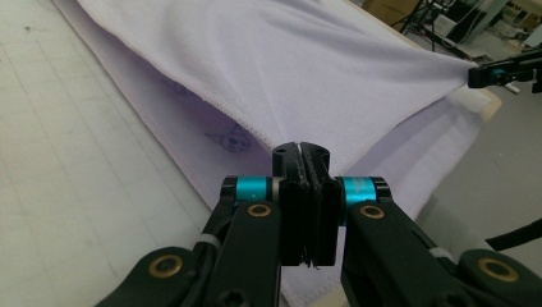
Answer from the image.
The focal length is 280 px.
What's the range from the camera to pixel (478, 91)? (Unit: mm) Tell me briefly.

The depth is 422 mm.

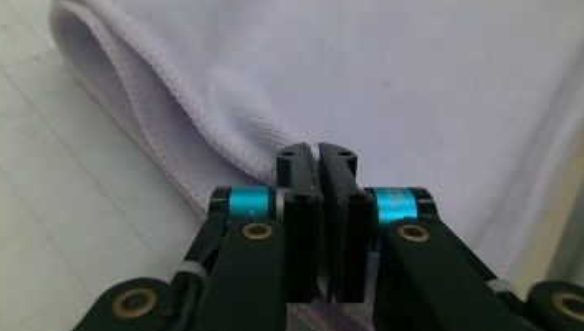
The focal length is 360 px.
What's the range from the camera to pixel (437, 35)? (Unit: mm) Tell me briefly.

The depth is 207 mm.

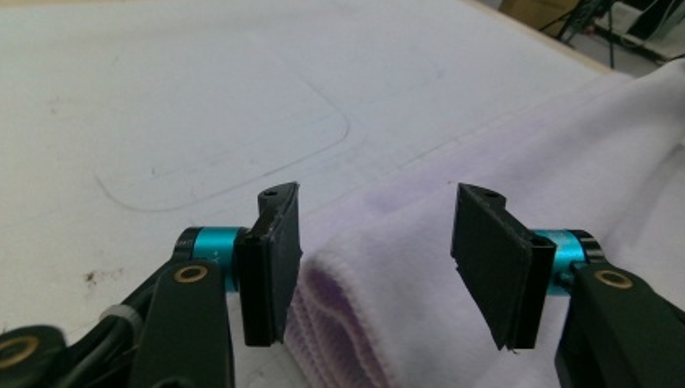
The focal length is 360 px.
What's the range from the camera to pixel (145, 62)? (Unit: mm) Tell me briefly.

The depth is 235 mm.

